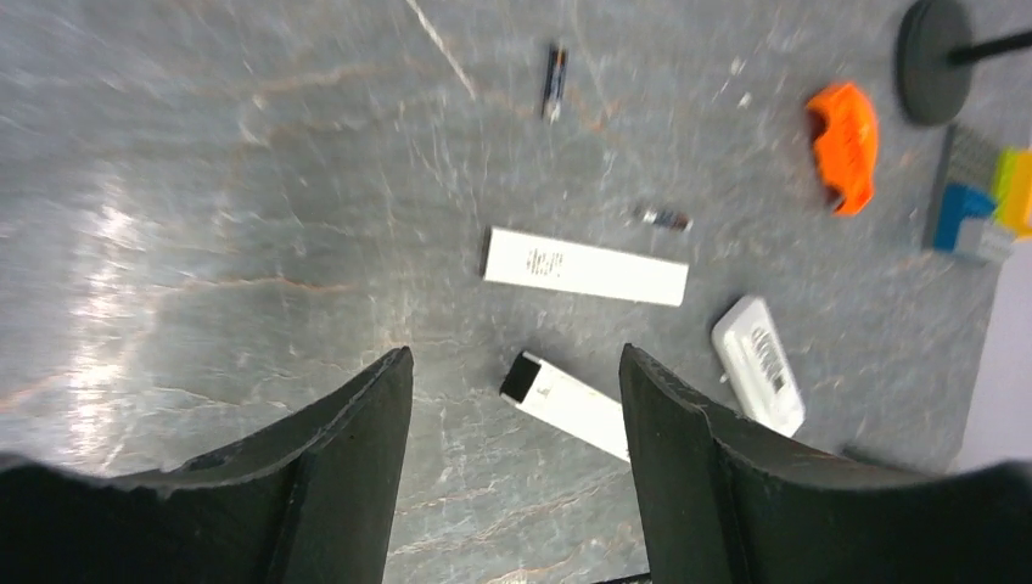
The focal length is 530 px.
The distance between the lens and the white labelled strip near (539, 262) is 29.8 centimetres.
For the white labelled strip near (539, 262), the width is 2.8 centimetres.
